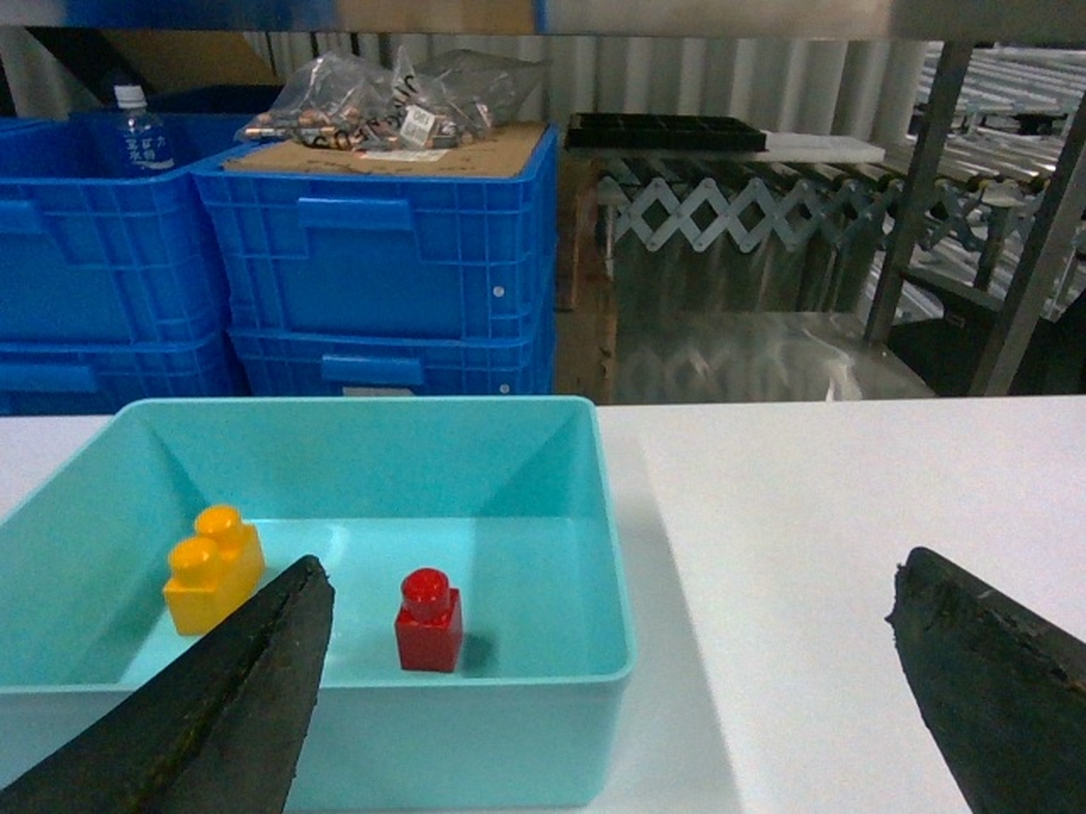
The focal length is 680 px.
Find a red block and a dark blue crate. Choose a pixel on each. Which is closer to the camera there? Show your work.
Red block: at (428, 619), depth ≈ 36.2 cm
Dark blue crate: at (360, 255), depth ≈ 64.1 cm
Depths: 36.2 < 64.1
Answer: red block
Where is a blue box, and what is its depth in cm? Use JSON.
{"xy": [484, 490], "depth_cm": 49.2}
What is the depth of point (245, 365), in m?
0.711
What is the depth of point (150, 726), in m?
0.068
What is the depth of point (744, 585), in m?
0.453
